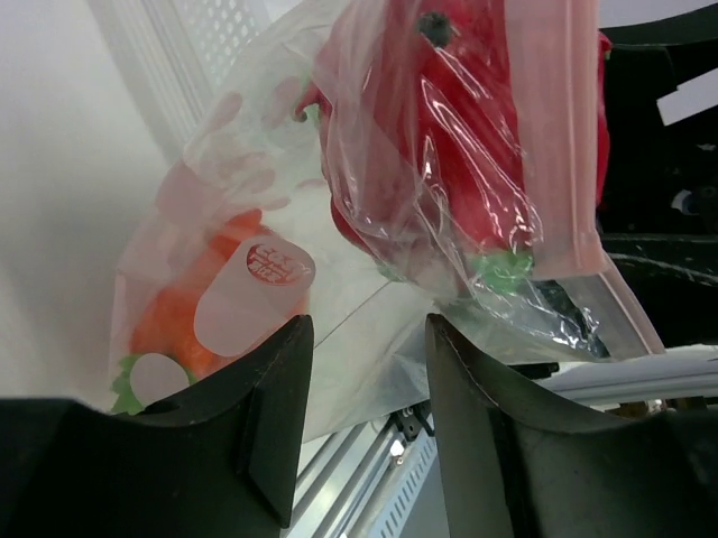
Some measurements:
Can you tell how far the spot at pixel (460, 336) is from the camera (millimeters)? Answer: Around 120 millimeters
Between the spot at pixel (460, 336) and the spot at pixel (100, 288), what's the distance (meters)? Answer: Around 0.233 meters
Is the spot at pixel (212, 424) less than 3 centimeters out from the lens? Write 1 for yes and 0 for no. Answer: 0
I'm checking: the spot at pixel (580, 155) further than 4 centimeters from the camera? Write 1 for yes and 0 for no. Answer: 1
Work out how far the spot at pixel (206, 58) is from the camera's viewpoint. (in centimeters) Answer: Around 36.4 centimeters
